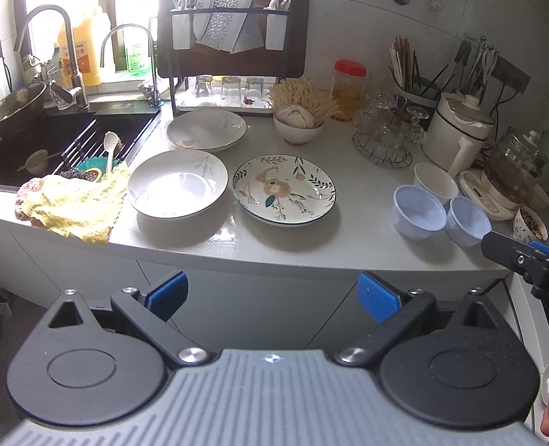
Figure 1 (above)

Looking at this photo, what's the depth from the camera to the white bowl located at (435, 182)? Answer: 56.7 centimetres
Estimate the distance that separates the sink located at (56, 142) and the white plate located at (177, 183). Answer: 70.7 centimetres
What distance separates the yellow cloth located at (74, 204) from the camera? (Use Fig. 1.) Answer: 42.3 centimetres
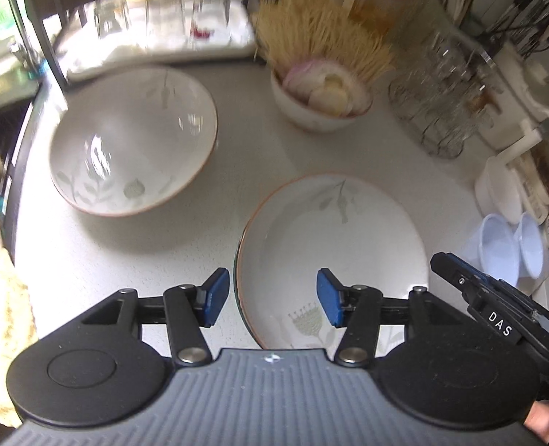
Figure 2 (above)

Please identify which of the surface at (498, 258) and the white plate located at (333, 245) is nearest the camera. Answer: the white plate located at (333, 245)
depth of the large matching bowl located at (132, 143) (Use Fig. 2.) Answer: 25.6 centimetres
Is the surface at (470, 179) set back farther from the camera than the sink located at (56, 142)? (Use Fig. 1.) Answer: no
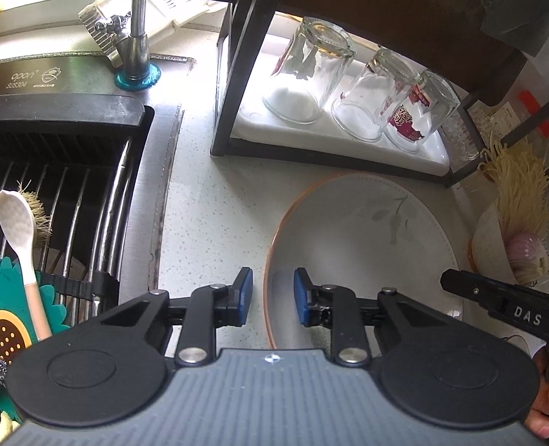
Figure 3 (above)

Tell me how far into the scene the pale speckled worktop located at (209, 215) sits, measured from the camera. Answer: 18.3 centimetres
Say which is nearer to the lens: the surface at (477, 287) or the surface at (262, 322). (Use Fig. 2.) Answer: the surface at (477, 287)
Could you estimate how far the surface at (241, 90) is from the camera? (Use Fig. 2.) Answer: 31.1 centimetres
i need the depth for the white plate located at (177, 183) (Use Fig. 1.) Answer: 49.7 centimetres
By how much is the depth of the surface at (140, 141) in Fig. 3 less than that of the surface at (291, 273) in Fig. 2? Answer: 5.3 centimetres
